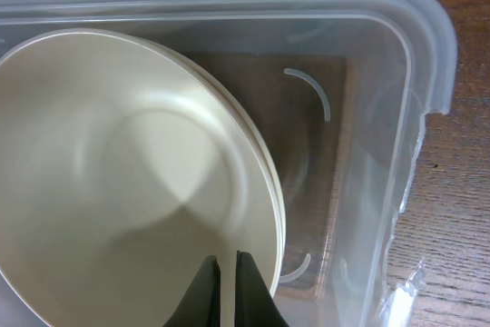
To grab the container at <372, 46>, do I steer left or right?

right

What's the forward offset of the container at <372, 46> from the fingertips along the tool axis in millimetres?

approx. 96 millimeters

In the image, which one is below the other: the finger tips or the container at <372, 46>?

the finger tips

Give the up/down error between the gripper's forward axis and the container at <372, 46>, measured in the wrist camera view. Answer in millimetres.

up: 63 millimeters

